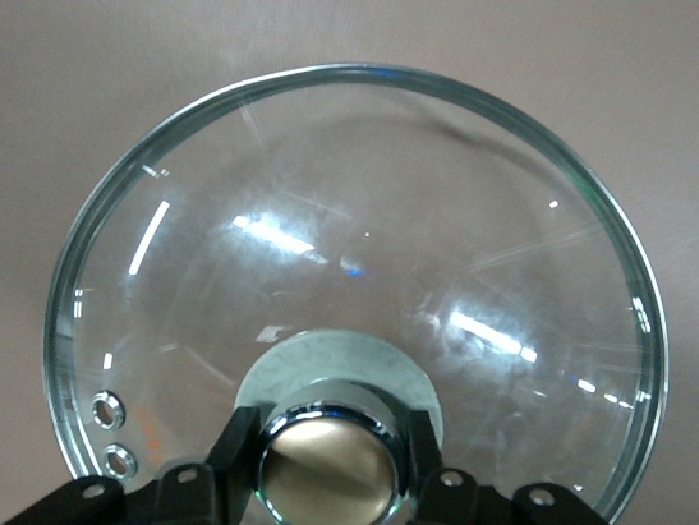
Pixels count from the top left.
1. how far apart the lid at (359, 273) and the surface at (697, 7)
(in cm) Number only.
18.1
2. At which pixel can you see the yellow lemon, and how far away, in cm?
not visible
